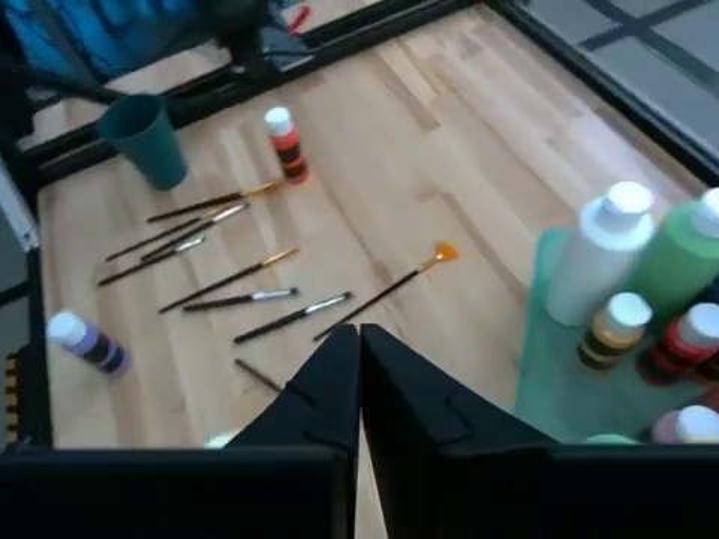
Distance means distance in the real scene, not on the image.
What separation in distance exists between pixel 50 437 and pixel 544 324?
50.2 cm

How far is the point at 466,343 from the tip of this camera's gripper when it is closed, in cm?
37.9

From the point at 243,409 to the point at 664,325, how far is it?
38.4 cm

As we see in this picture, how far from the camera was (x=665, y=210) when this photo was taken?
1.714ft

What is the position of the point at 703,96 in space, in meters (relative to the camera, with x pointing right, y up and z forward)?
(1.165, 0.589, 1.722)

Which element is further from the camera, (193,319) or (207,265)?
(207,265)

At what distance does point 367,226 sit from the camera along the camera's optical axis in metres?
0.557

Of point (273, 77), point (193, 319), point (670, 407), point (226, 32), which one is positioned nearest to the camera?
point (670, 407)

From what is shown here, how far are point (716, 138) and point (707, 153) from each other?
4.476 feet

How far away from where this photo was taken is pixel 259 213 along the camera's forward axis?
58.7 cm

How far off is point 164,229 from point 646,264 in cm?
51.0

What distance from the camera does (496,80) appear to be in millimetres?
656

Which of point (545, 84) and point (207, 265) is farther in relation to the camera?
point (545, 84)

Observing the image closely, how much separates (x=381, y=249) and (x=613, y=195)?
249 millimetres

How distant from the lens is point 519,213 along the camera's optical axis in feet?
1.779

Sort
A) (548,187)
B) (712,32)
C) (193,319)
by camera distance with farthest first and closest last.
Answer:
(712,32)
(548,187)
(193,319)

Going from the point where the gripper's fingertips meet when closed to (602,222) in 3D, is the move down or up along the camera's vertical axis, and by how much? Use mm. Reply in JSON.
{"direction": "up", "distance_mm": 51}

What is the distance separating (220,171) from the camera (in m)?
0.633

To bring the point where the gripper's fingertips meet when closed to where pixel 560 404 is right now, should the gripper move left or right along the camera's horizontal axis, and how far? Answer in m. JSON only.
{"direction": "right", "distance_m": 0.172}

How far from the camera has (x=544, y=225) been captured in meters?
0.530

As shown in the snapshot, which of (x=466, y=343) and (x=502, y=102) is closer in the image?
(x=466, y=343)

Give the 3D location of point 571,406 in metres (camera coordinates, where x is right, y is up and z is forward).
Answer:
(0.182, -0.118, 0.432)

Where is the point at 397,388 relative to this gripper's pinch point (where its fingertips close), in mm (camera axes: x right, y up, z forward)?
(4, -1, -34)

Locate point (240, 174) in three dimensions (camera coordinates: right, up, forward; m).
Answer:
(-0.157, 0.125, 0.625)

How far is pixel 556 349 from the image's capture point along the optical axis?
45.9cm

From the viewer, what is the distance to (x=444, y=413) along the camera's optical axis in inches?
2.64

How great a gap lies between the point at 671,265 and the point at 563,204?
0.617 feet
